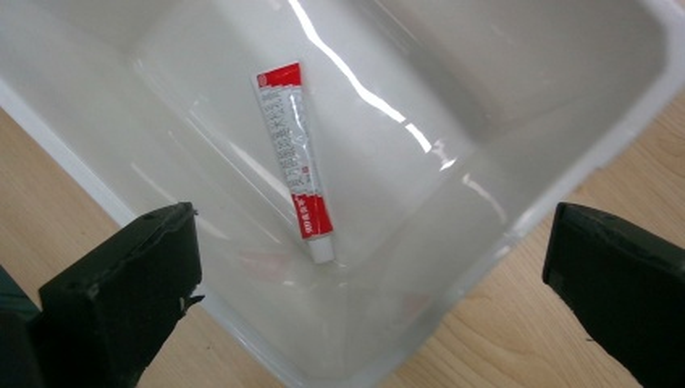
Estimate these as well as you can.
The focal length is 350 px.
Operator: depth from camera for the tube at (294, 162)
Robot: Approx. 23.7 centimeters.
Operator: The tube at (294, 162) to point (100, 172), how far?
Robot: Approx. 12.4 centimeters.
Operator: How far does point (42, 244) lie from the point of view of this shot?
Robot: Approx. 25.4 centimeters.
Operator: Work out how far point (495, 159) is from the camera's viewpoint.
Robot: Approx. 19.2 centimeters.
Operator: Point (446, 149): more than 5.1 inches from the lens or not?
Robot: Yep.
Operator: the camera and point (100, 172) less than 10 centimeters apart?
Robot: Nope.
